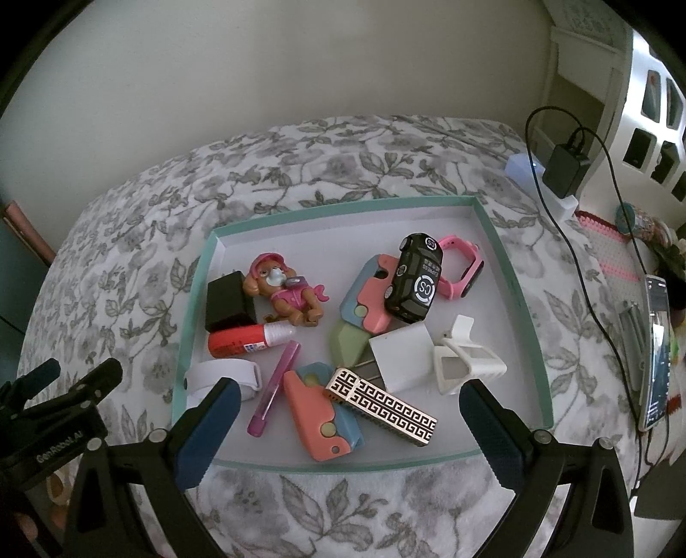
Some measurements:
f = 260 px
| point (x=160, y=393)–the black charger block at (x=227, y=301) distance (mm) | 128 |
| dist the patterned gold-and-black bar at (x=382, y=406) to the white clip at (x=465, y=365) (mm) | 60 |
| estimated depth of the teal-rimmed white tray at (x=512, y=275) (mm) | 194 |
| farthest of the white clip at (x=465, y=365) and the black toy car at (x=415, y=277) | black toy car |
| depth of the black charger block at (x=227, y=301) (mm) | 211 |
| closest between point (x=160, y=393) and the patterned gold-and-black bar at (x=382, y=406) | patterned gold-and-black bar at (x=382, y=406) |
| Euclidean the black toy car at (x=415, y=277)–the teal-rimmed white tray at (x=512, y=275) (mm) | 95 |
